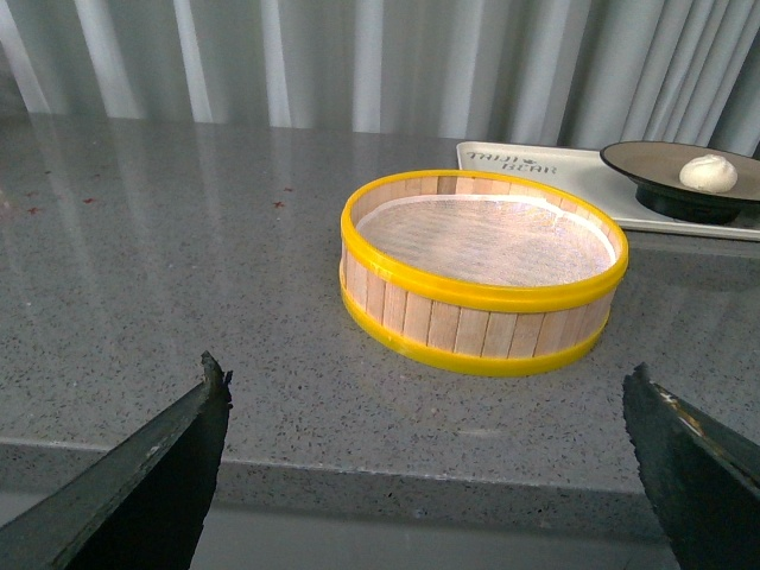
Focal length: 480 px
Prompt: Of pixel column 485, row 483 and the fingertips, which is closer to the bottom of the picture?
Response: Pixel column 485, row 483

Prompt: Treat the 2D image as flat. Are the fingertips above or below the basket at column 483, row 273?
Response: Below

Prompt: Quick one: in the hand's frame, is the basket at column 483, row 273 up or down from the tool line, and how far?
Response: 10.2 centimetres down

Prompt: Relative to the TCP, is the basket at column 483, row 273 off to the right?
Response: Yes

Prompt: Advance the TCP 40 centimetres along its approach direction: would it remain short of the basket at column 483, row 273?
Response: No

